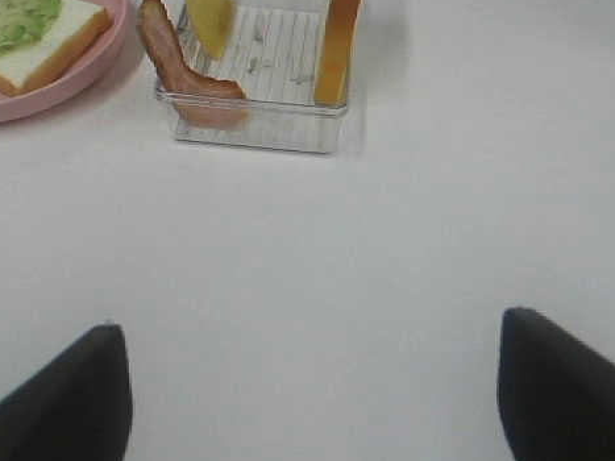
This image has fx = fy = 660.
which is deeper the point at (341, 49) or the point at (42, 302)
Answer in a sentence.
The point at (341, 49) sits farther back.
Estimate how far from the lens the point at (80, 372) is. Tell me briefly.
Roughly 9.8 cm from the viewpoint.
Is the distance from the camera to the point at (116, 282) smaller than the distance from the camera to the point at (614, 165)? (Y/N)
Y
